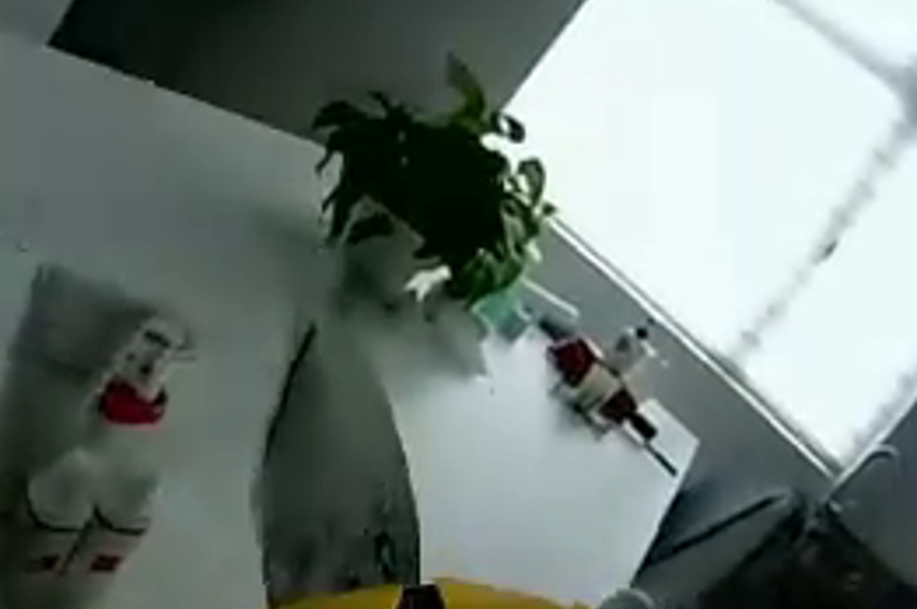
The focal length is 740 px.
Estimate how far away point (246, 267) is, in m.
0.919
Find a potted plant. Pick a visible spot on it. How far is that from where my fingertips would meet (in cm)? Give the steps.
Where the fingertips would meet: at (378, 531), depth ≈ 12.4 cm
Potted plant: at (428, 194), depth ≈ 106.8 cm
Ahead = object depth − fingertip depth = 106.8 − 12.4 = 94.4 cm
Right of the fingertips ≈ 5.5 cm
Down from the fingertips ≈ -12.6 cm
Distance = √(ahead² + right² + down²) = √(94.4² + 5.5² + (-12.6)²) = 95.4 cm
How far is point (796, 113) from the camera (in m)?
2.182
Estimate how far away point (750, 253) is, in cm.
222.7
